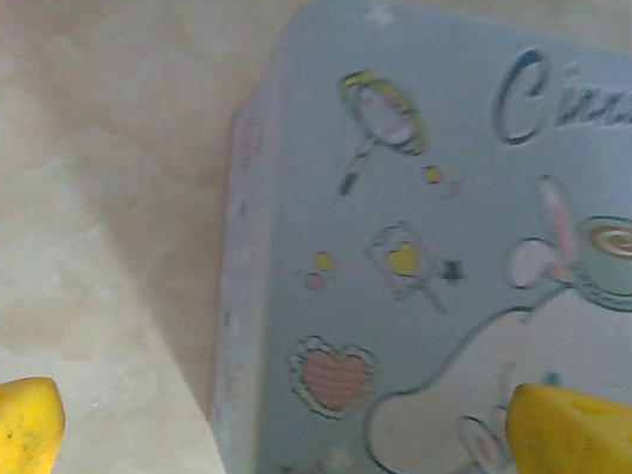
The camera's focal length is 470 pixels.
- How much should the hand move in the plane perpendicular to the gripper's axis to point right at the tin at (442, 244)? Roughly is fine.
- right: 3cm and up: 3cm
- What forward distance along the gripper's pointing direction separates the fingertips from the tin at (442, 244)? Roughly is fine.
- 2cm
